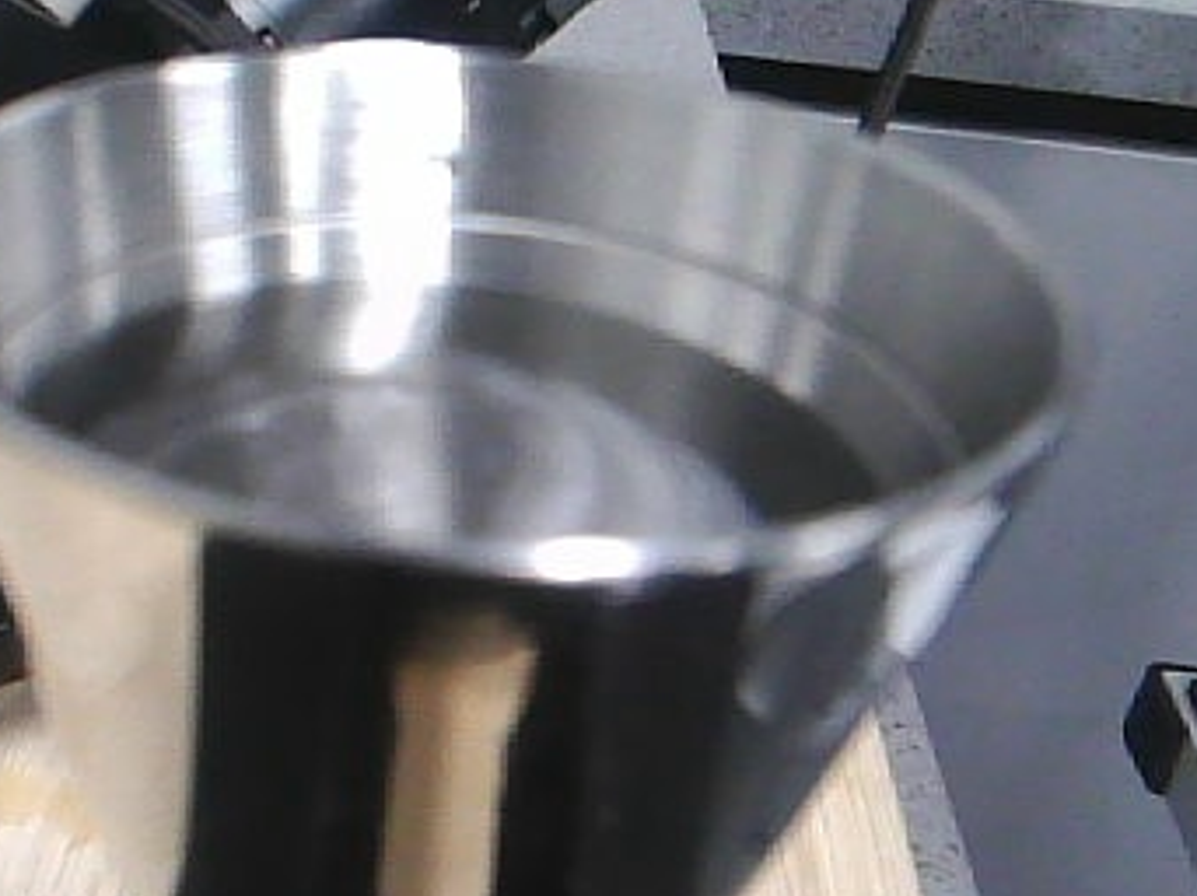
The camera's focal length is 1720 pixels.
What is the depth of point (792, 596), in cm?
5.4
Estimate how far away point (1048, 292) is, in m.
0.081
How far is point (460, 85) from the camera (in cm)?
10.1
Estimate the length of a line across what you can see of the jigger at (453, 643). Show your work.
True span ≈ 4.4 cm
Endpoints: (83, 790), (1062, 402)
Span in pixels = √((1062 - 83)² + (790 - 402)²) = 1053 px
